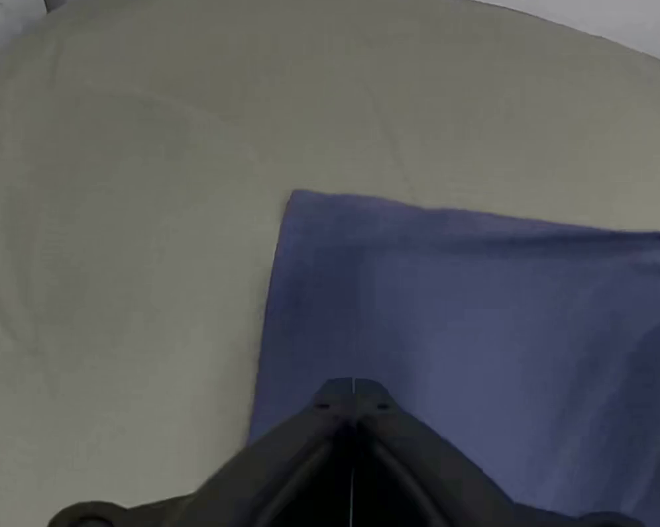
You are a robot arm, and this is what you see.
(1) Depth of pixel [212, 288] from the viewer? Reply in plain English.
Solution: 22.2 cm from the camera.
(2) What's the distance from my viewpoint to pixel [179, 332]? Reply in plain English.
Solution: Maybe 20.5 cm.
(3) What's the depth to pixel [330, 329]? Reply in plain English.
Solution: 20.7 cm or so.
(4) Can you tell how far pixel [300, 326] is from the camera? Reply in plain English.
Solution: It's about 20.8 cm away.
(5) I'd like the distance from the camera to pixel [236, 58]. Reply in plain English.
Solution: Pixel [236, 58] sits about 39.8 cm away.
